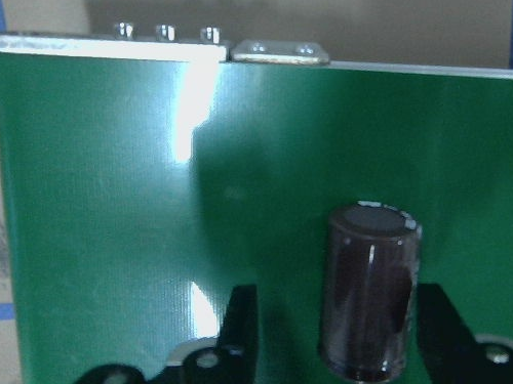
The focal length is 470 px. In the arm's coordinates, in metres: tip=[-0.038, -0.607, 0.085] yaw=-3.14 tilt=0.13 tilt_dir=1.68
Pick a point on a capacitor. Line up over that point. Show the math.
Capacitor: at (369, 294)
Going straight down, the gripper lands at: (335, 309)
Gap right in the image: about 0.010 m
Gap up in the image: about 0.014 m
Image right, in the arm's axes = (cos(yaw), sin(yaw)) = (cos(-3.14), sin(-3.14)) = (-1.000, -0.002)
Image up, in the arm's axes = (-sin(yaw), cos(yaw)) = (0.002, -1.000)
Move = gap right * image right + gap up * image up = 0.010 * (-1.000, -0.002) + 0.014 * (0.002, -1.000) = (-0.010, -0.014) m
Target = tip + move = (-0.038, -0.607) + (-0.010, -0.014) = (-0.048, -0.621) m
Distance to move = sqrt((-0.010)^2 + (-0.014)^2) = 0.017 m
Lined up already (within 0.02 m)? 0.017 < 0.02, so yes
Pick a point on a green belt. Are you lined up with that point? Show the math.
Green belt: at (101, 180)
Going straight down, the gripper lands at: (335, 309)
Gap right in the image: about -0.079 m
Gap up in the image: about 0.043 m
Image right, in the arm's axes = (cos(yaw), sin(yaw)) = (cos(-3.14), sin(-3.14)) = (-1.000, -0.002)
Image up, in the arm's axes = (-sin(yaw), cos(yaw)) = (0.002, -1.000)
Move = gap right * image right + gap up * image up = -0.079 * (-1.000, -0.002) + 0.043 * (0.002, -1.000) = (0.079, -0.043) m
Target = tip + move = (-0.038, -0.607) + (0.079, -0.043) = (0.041, -0.650) m
Distance to move = sqrt(0.079^2 + (-0.043)^2) = 0.090 m
Lined up (within 0.02 m)? 0.090 >= 0.02, so no
